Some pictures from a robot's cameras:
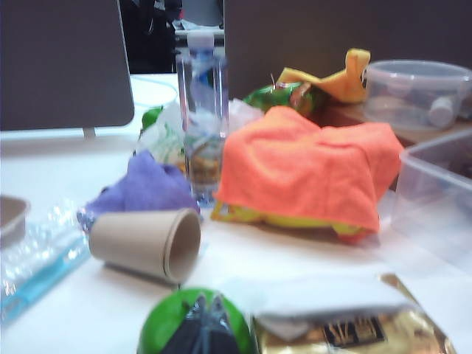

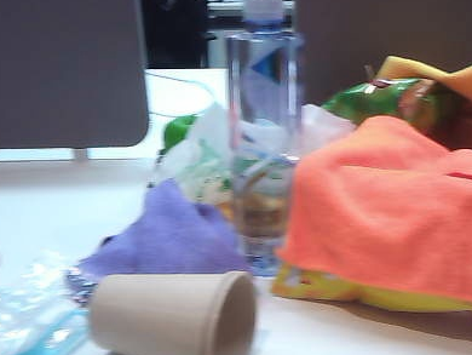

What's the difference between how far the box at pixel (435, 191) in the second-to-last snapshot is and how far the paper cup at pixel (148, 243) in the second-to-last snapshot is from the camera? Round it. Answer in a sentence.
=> My estimate is 0.06m.
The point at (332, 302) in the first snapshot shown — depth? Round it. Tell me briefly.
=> 0.22m, roughly.
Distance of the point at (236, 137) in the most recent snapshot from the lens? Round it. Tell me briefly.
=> Approximately 0.44m.
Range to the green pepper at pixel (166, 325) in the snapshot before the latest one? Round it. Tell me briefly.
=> Estimated at 0.21m.
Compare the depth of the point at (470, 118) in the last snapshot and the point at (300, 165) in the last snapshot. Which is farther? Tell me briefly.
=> The point at (470, 118) in the last snapshot, I'd say.
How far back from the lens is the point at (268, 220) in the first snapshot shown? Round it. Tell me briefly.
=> Around 0.40m.
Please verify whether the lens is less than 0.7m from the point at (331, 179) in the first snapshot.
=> Yes
